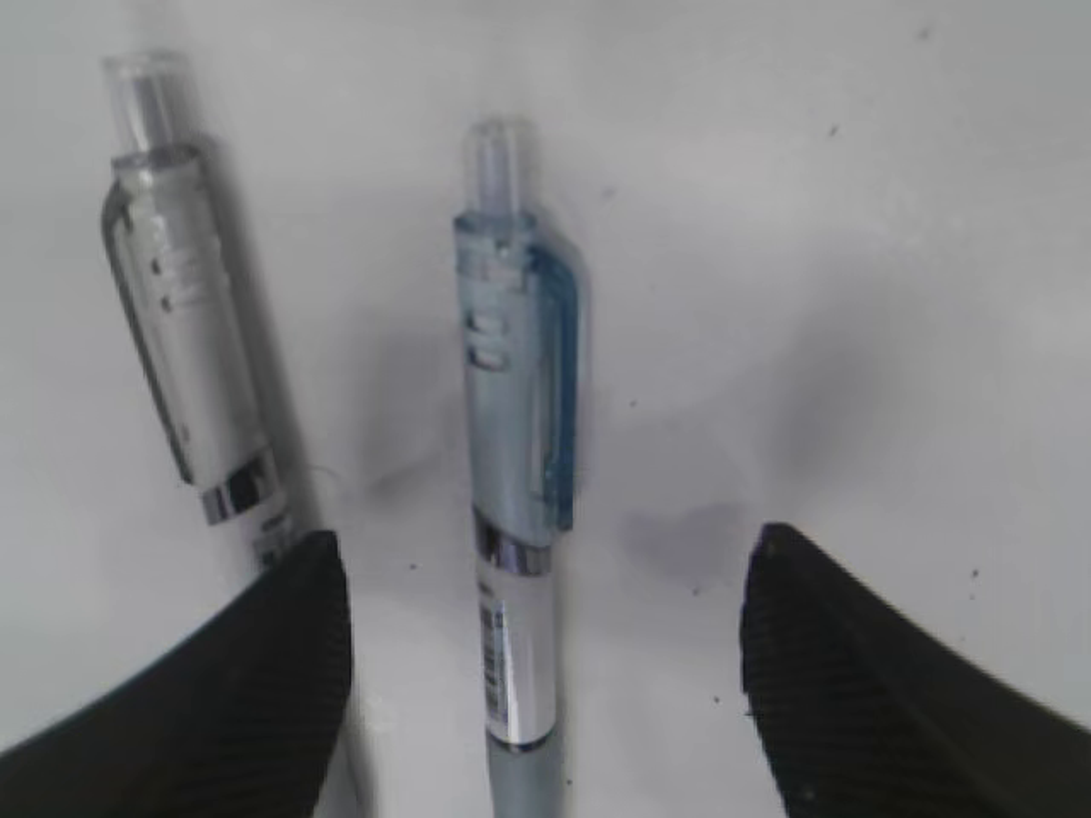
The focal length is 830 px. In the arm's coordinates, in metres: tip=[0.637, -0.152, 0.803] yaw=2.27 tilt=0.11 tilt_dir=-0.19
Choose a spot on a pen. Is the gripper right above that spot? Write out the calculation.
Pen: pixel (517, 290)
Going straight down, the gripper lands at: (541, 545)
Offset right in the picture ≈ -0.004 m
Offset up in the picture ≈ 0.039 m
Picture right, in the arm's axes = (cos(yaw), sin(yaw)) = (cos(2.27), sin(2.27)) = (-0.644, 0.765)
Picture up, in the arm's axes = (-sin(yaw), cos(yaw)) = (-0.765, -0.644)
Move = offset right × picture right + offset up × picture up = -0.004 × (-0.644, 0.765) + 0.039 × (-0.765, -0.644) = (-0.027, -0.028) m
New position = tip + move = (0.637, -0.152) + (-0.027, -0.028) = (0.610, -0.180) m
Distance to move = √((-0.027)² + (-0.028)²) = 0.039 m
Lined up (within 0.02 m)? 0.039 ≥ 0.02, so no
